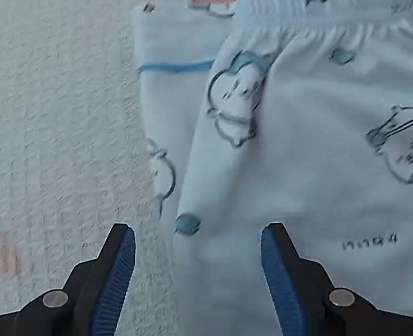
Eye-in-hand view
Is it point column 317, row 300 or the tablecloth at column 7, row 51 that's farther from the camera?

The tablecloth at column 7, row 51

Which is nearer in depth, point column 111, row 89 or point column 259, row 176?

Point column 259, row 176

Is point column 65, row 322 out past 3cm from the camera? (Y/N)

Y

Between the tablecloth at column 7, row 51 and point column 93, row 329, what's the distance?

23.3cm

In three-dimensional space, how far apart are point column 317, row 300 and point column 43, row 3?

27.2cm

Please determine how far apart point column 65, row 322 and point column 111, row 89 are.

15.3cm

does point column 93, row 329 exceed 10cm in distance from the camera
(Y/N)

N

